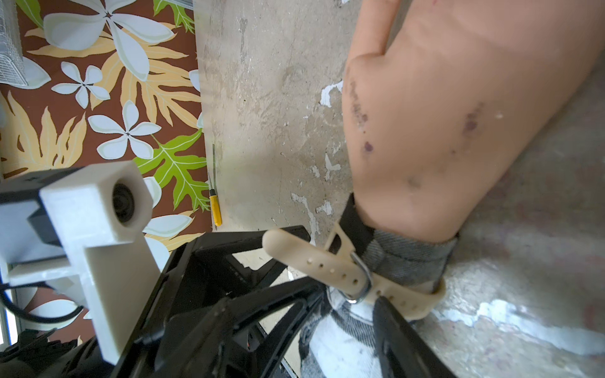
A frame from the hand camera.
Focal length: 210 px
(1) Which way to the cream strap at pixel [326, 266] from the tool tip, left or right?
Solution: right
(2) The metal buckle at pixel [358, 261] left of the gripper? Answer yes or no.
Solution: no
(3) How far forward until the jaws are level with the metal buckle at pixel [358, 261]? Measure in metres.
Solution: 0.011 m
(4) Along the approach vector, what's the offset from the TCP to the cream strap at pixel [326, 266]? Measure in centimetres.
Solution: 0.8 cm
